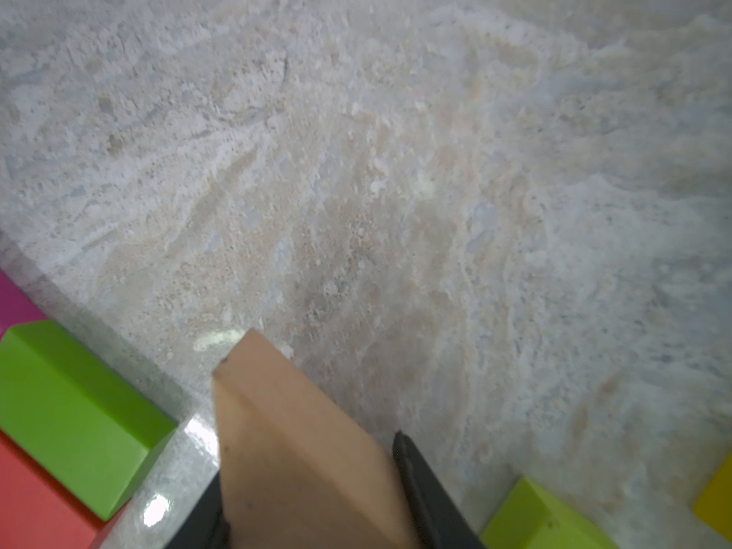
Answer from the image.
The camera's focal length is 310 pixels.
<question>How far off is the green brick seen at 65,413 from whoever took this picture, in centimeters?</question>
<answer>8.7 centimeters.</answer>
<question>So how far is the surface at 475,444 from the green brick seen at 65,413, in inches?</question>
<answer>5.2 inches.</answer>
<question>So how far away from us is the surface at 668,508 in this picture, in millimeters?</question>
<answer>107 millimeters.</answer>
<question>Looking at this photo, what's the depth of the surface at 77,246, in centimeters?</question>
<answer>10.0 centimeters.</answer>
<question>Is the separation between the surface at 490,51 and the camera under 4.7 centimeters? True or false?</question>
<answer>False.</answer>
